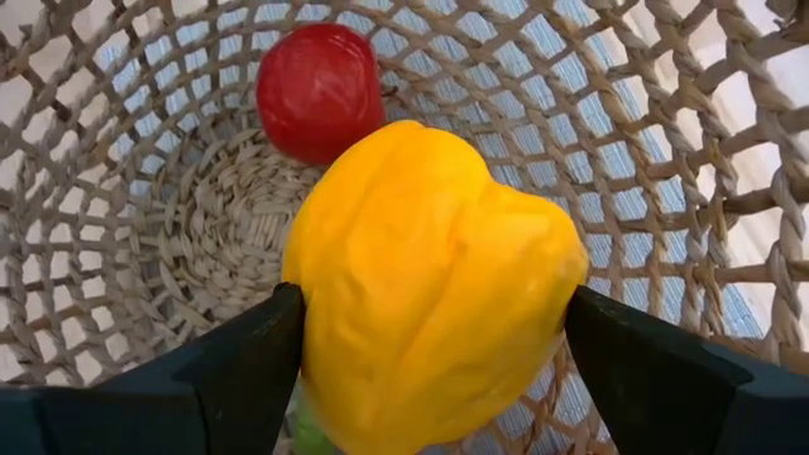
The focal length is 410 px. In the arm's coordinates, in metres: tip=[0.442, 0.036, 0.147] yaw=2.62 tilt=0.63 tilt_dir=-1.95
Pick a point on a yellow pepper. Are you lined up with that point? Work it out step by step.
Yellow pepper: pixel (436, 258)
Going straight down, the gripper lands at: (443, 299)
Error right in the picture ≈ -0.002 m
Error up in the picture ≈ 0.007 m
Picture right, in the arm's axes = (cos(yaw), sin(yaw)) = (cos(2.62), sin(2.62)) = (-0.867, 0.498)
Picture up, in the arm's axes = (-sin(yaw), cos(yaw)) = (-0.498, -0.867)
Move = error right × picture right + error up × picture up = -0.002 × (-0.867, 0.498) + 0.007 × (-0.498, -0.867) = (-0.002, -0.007) m
Goal = tip + move = (0.442, 0.036) + (-0.002, -0.007) = (0.440, 0.029) m
Length of the move = √((-0.002)² + (-0.007)²) = 0.007 m
Lined up (within 0.02 m)? 0.007 < 0.02, so yes
